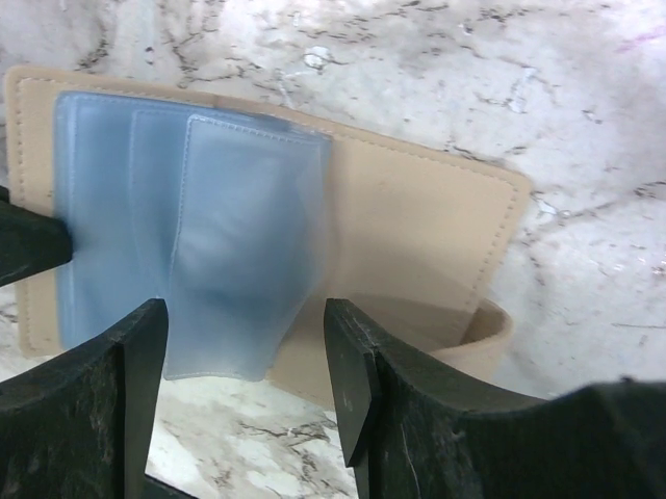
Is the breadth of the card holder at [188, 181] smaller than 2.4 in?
Nope.
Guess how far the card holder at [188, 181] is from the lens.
13.9 cm or so.
